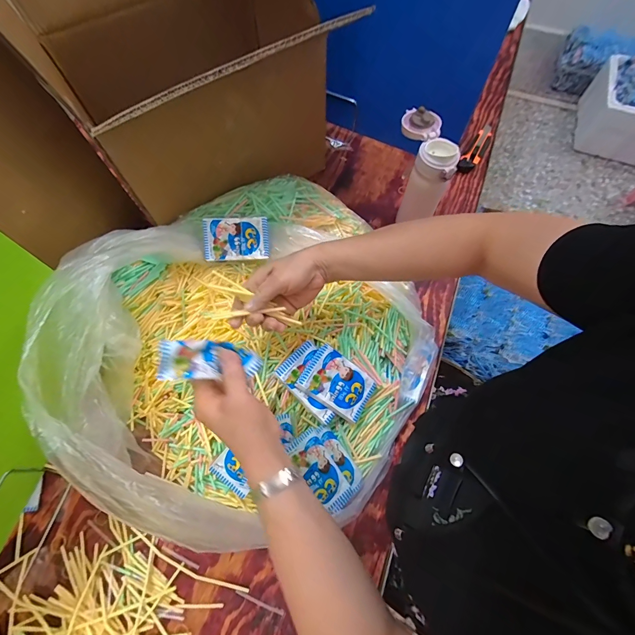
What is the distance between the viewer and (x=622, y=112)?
1460 mm

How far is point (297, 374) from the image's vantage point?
471 mm

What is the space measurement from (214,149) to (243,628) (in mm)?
711

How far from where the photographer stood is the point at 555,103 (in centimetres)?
191.7

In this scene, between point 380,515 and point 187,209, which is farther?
point 187,209

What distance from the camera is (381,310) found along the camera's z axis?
1.769 ft

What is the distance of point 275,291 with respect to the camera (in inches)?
15.55

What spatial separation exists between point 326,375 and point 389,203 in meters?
0.426

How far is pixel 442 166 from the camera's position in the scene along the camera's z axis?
0.520m

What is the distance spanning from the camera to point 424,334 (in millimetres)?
532

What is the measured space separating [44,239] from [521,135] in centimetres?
214.4

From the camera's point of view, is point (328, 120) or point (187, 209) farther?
point (328, 120)

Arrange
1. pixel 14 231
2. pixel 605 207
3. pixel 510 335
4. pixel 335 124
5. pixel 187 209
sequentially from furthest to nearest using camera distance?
1. pixel 605 207
2. pixel 335 124
3. pixel 510 335
4. pixel 187 209
5. pixel 14 231

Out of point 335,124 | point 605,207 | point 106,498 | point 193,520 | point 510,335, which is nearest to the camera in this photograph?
point 106,498

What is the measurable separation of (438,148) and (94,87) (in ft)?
2.075

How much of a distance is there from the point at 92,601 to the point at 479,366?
0.764m

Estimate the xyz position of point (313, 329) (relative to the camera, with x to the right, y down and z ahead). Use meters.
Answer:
(-0.006, 0.018, 0.508)

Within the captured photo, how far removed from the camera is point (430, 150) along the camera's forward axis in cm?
54.1

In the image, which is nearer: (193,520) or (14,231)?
(193,520)

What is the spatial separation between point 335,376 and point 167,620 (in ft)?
1.254

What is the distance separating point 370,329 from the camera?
1.705 ft

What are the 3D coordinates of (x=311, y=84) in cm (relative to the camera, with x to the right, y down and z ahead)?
(-1.1, -44.1, 61.8)

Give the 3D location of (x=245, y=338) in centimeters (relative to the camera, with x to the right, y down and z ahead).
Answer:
(-11.0, 3.3, 49.8)
